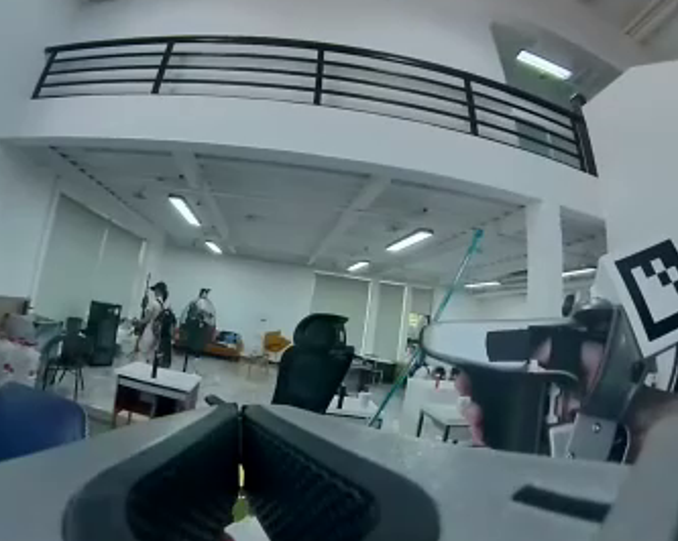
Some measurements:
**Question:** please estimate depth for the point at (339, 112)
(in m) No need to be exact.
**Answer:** 2.3 m.

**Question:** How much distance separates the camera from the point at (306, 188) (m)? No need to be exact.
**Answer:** 3.4 m.

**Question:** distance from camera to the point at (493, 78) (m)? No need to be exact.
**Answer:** 3.1 m.

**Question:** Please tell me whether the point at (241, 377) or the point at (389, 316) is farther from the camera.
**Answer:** The point at (389, 316).

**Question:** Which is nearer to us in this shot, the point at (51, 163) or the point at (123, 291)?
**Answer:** The point at (51, 163).

